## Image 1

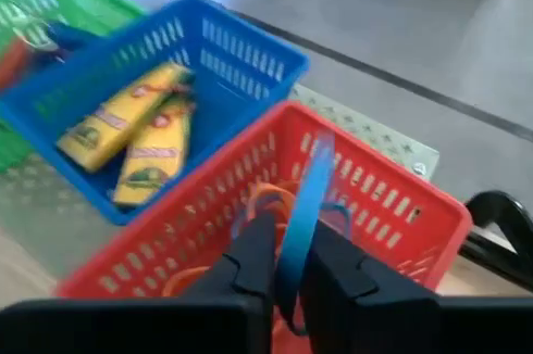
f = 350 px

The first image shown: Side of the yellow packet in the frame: left.
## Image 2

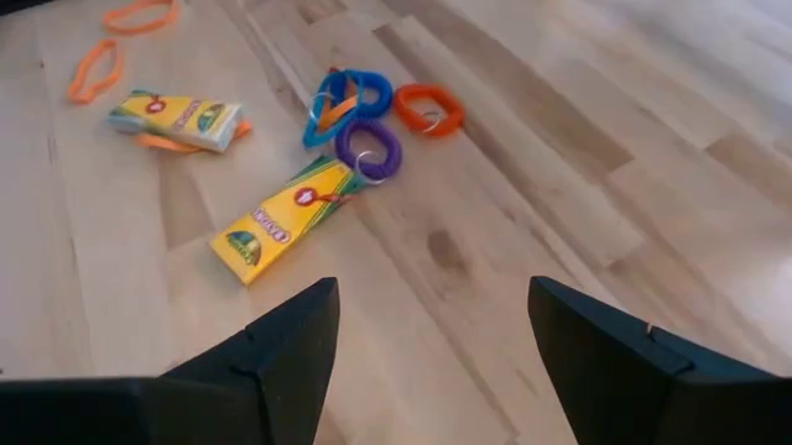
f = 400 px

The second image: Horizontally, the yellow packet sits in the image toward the left.
